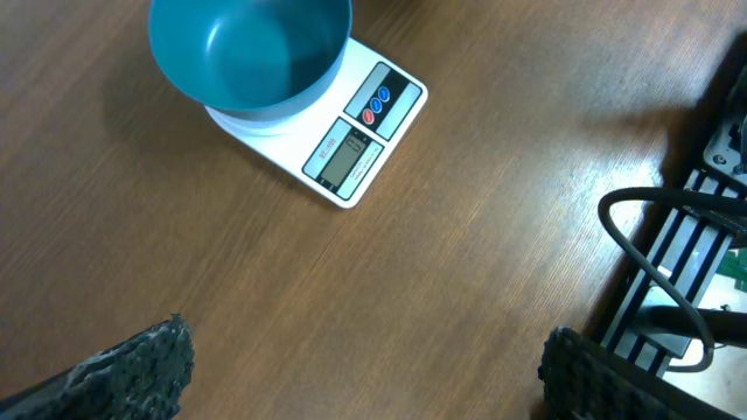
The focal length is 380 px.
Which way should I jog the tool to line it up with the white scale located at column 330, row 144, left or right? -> left
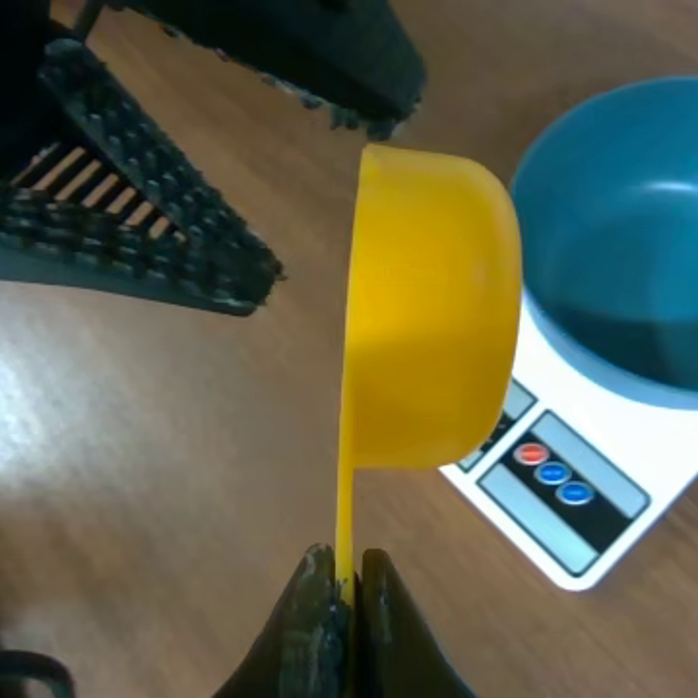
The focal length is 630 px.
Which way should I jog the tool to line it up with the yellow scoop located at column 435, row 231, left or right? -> right
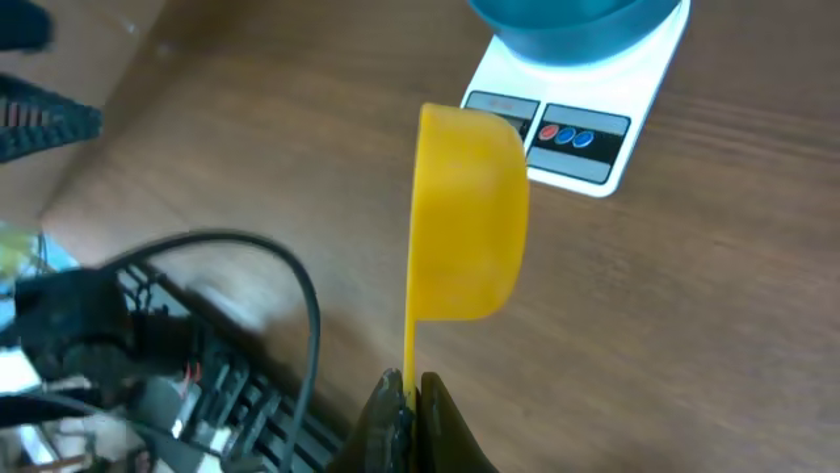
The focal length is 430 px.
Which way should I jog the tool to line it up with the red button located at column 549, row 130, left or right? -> right
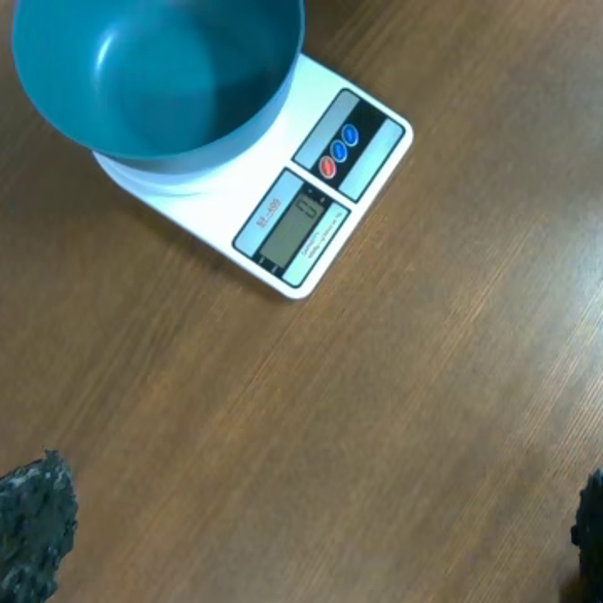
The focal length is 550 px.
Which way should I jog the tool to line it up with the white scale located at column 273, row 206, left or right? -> left
